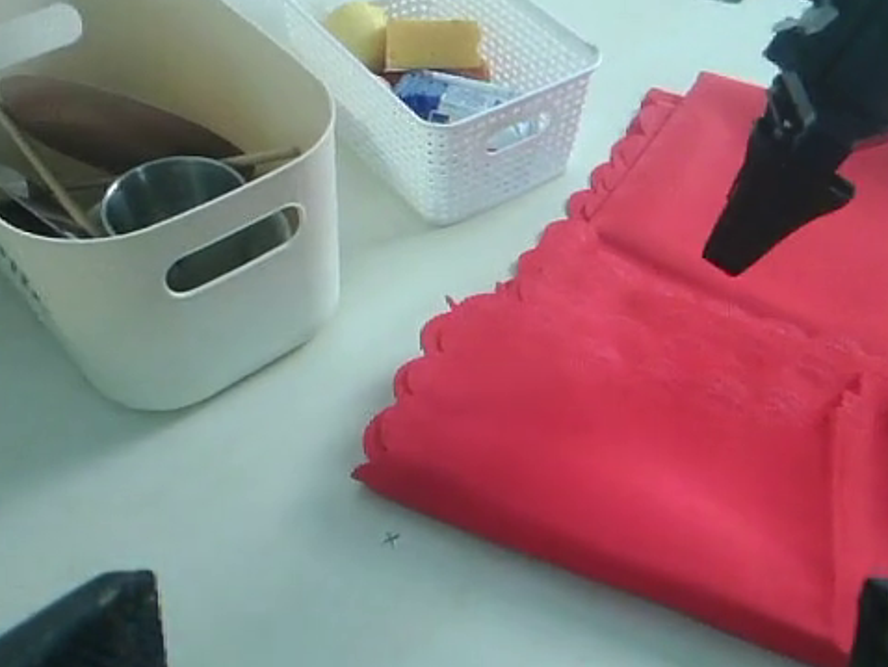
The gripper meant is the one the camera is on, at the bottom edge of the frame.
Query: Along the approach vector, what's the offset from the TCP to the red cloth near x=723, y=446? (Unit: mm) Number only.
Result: 382
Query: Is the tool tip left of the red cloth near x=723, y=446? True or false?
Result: True.
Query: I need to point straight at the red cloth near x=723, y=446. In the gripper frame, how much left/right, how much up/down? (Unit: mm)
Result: right 123 and down 141
